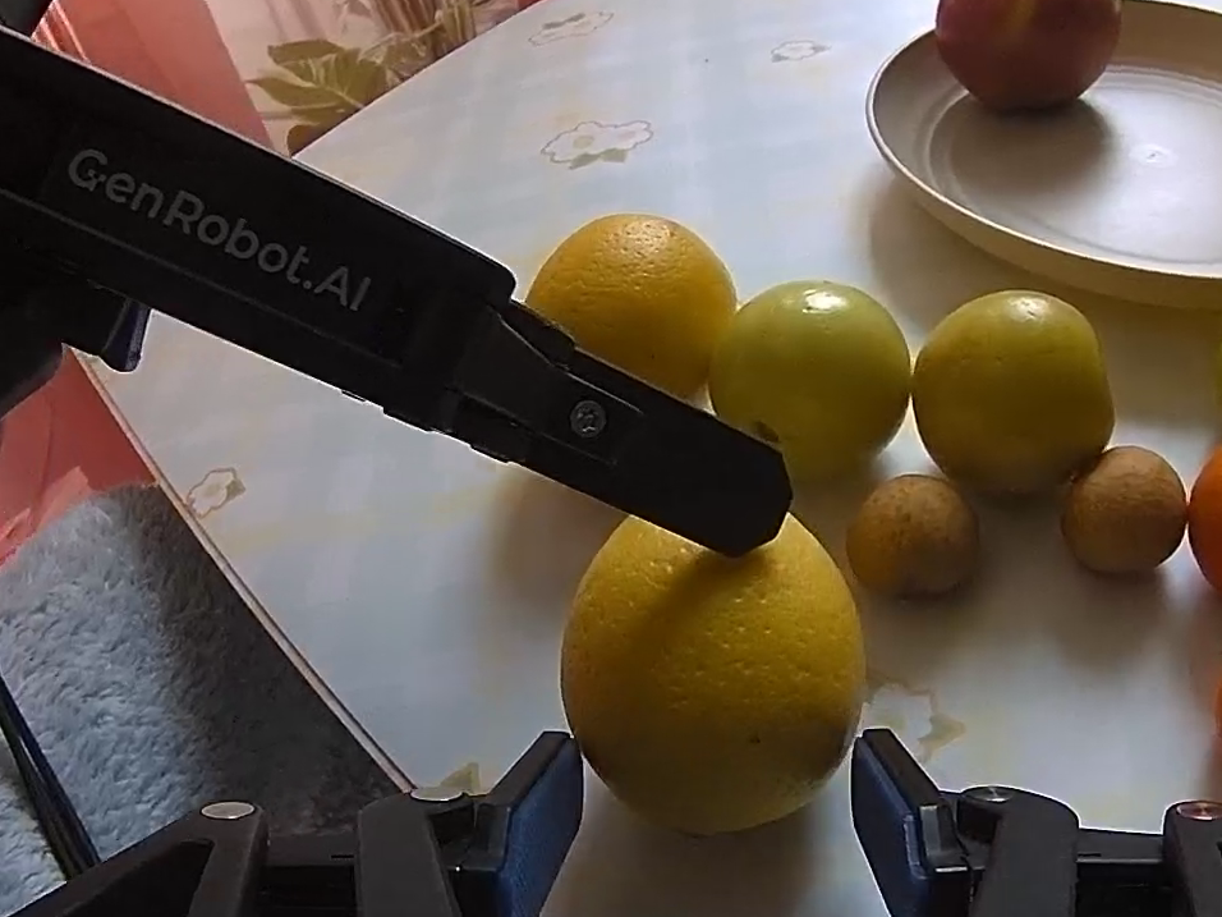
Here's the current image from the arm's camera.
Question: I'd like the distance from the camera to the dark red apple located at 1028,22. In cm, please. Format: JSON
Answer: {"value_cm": 27.8}

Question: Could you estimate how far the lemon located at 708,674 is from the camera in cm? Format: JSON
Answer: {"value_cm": 13.0}

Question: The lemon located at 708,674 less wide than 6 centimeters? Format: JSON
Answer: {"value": true}

